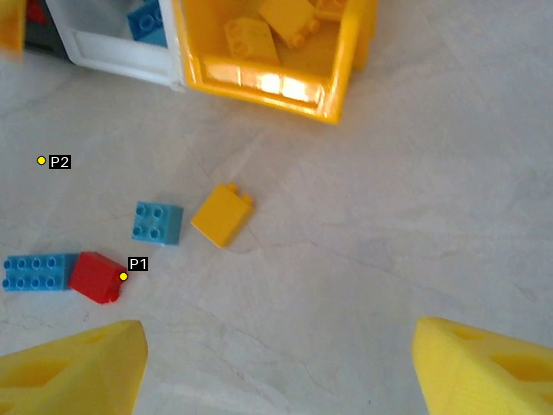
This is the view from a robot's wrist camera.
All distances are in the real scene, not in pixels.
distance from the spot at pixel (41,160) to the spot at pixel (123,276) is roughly 15.2 centimeters
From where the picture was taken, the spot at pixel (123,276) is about 28.0 centimeters away.
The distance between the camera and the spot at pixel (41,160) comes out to 32.7 centimeters.
